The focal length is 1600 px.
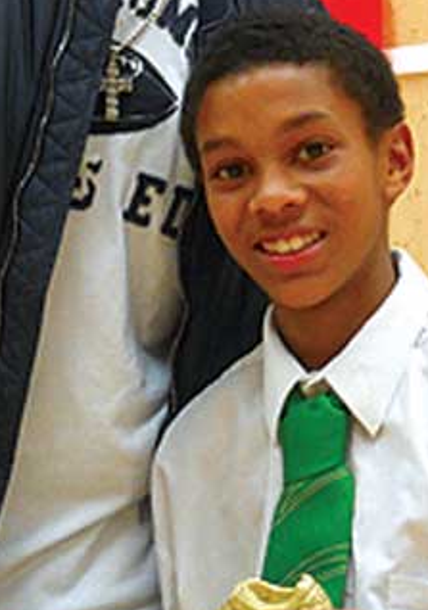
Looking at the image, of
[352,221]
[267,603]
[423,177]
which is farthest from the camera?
[423,177]

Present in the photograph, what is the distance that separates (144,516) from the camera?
1.93 metres

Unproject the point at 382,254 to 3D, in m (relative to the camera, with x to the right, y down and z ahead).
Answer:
(0.20, -0.06, 1.91)

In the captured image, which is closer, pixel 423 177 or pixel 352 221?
pixel 352 221

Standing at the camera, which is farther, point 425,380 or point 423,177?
point 423,177

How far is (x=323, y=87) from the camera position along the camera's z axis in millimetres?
1879

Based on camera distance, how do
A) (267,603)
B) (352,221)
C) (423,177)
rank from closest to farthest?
(267,603) → (352,221) → (423,177)

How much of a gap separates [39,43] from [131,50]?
0.17 m

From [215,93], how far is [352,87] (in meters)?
0.17

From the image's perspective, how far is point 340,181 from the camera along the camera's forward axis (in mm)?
1842

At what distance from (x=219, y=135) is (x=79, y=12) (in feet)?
0.71

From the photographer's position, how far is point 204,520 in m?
1.87

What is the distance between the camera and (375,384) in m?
1.78

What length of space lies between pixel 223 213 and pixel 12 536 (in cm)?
43

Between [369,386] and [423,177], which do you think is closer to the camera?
[369,386]

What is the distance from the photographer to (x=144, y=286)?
6.28 ft

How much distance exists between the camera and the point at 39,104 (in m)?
1.77

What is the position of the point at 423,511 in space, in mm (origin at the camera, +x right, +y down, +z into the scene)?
(218, 214, 1705)

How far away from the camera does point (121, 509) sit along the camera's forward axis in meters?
1.89

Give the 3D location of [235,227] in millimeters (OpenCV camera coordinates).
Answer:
(24, -89, 1831)

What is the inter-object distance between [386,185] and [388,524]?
44 cm

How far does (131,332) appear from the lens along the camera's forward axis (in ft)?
6.24

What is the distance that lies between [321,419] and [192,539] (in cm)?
22
